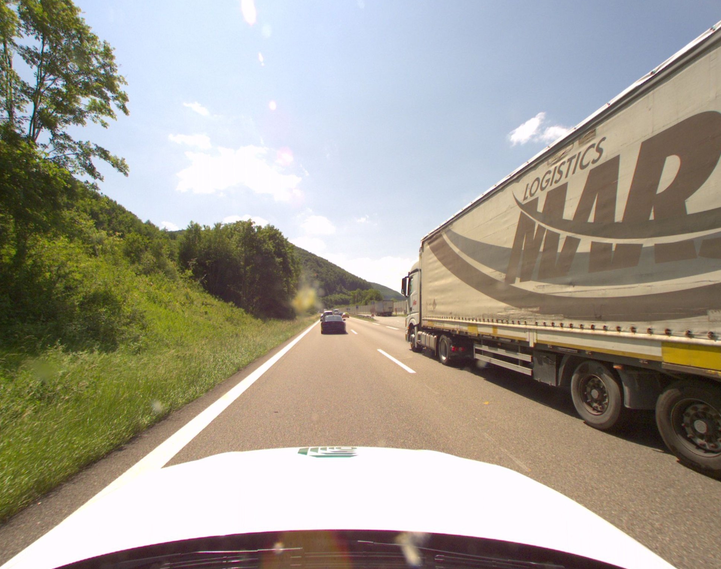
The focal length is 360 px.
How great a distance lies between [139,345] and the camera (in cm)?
1046

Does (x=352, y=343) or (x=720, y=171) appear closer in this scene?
(x=720, y=171)

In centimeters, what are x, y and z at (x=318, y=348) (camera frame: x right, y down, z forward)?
(-190, 278, 1545)

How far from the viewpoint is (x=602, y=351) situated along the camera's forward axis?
4.85m

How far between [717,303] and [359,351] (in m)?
11.7

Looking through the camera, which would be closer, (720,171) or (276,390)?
(720,171)

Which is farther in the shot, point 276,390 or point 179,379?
point 276,390

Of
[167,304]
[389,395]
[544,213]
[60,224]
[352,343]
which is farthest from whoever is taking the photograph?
[167,304]

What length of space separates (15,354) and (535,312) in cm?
926

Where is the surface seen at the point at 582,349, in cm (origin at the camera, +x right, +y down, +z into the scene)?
(293, 88, 517)

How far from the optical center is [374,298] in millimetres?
62467

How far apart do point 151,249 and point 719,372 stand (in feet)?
140

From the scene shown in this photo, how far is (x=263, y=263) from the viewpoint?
45.7m

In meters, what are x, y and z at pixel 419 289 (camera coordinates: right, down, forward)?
(2.05, 0.22, 13.35)

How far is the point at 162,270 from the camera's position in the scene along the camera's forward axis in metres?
35.9

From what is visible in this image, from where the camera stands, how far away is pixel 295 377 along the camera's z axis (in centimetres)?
842

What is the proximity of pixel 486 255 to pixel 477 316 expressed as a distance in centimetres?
138

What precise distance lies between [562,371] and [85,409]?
6.37 meters

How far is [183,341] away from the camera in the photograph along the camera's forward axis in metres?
13.4

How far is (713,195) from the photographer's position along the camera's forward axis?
3.60 meters

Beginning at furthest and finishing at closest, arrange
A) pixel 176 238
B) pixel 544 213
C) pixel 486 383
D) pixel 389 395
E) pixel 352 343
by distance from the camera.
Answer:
pixel 176 238, pixel 352 343, pixel 486 383, pixel 389 395, pixel 544 213

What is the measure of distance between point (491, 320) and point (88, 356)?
30.3 ft

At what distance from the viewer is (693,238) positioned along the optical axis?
147 inches
